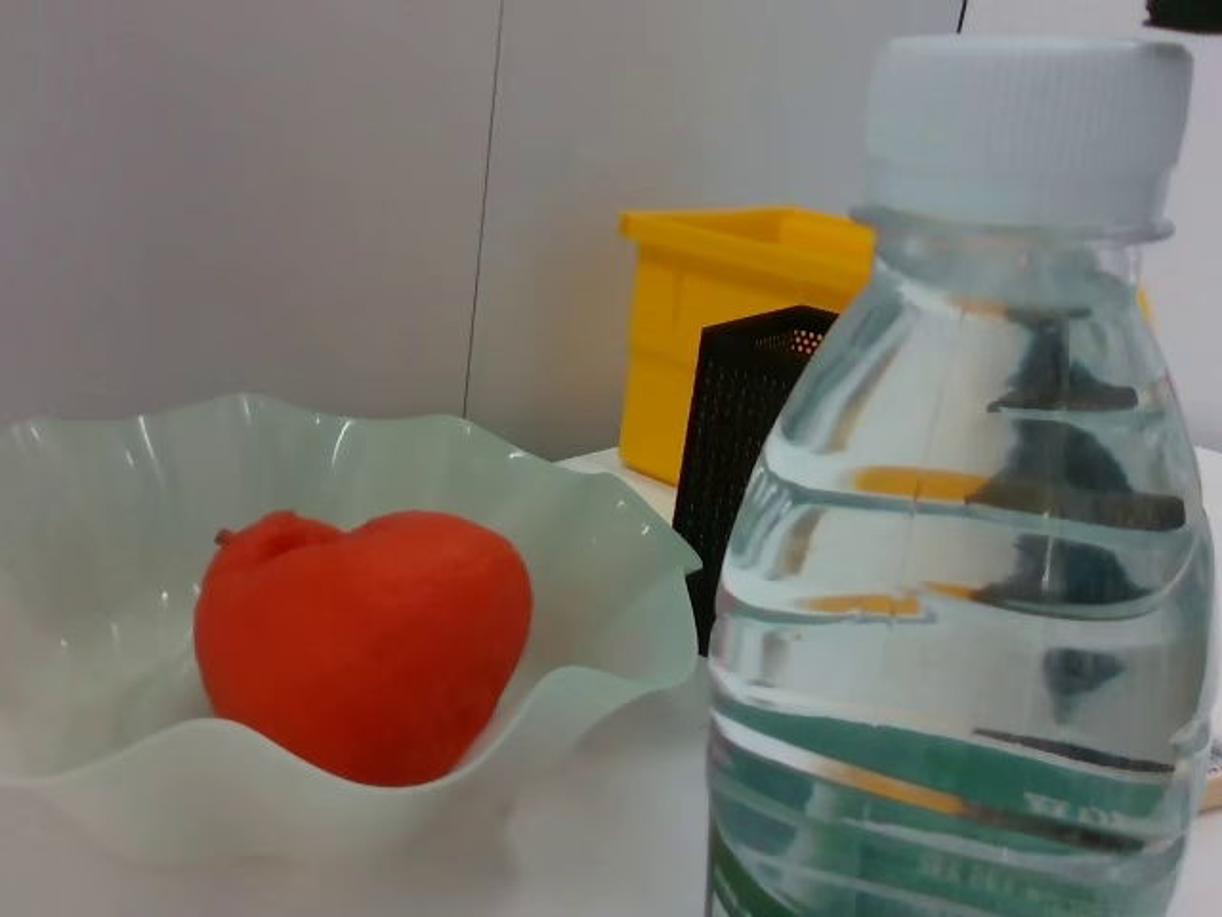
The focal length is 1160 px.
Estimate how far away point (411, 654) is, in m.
0.27
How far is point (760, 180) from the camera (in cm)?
66.9
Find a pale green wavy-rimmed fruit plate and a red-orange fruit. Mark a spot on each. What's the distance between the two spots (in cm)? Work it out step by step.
Pale green wavy-rimmed fruit plate: at (115, 480), depth ≈ 35.4 cm
Red-orange fruit: at (365, 640), depth ≈ 26.1 cm
Offset across the image ≈ 10.0 cm
Depth offset = 35.4 − 26.1 = 9.3 cm
Distance = √(offset across the image² + depth offset²) = √(10.0² + 9.3²) = 13.7 cm
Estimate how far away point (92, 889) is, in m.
0.26
